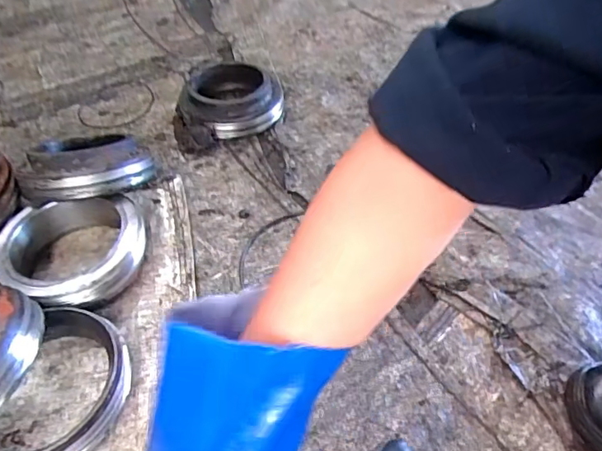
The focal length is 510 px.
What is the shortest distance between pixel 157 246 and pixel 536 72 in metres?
0.514

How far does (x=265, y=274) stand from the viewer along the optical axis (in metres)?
0.599

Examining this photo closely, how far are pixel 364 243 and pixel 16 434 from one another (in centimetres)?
41.9

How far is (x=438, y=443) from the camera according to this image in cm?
46.6

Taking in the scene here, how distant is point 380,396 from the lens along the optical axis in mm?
497

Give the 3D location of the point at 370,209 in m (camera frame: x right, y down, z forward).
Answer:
(0.036, -0.008, 0.263)

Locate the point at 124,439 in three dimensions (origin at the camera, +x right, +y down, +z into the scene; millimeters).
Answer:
(-161, 196, 483)

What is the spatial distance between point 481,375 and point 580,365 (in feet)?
0.323

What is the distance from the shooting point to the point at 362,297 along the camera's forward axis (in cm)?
27.4

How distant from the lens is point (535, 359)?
20.21 inches

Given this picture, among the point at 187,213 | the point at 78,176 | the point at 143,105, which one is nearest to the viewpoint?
the point at 78,176

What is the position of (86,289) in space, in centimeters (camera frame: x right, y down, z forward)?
(-22.4, 6.7, 54.8)

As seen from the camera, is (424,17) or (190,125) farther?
(424,17)

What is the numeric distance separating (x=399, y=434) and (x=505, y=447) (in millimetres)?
96

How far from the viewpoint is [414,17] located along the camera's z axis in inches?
39.27

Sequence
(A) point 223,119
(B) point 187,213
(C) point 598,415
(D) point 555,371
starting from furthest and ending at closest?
(A) point 223,119 > (B) point 187,213 > (D) point 555,371 > (C) point 598,415

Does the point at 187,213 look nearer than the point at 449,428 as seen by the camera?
No

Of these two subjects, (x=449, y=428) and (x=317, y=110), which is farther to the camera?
(x=317, y=110)

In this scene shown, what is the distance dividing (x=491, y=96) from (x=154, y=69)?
0.807m

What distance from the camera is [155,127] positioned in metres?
0.799

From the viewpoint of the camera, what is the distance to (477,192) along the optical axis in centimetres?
23.6

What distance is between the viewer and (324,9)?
3.479 feet

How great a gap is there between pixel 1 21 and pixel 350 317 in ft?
3.695
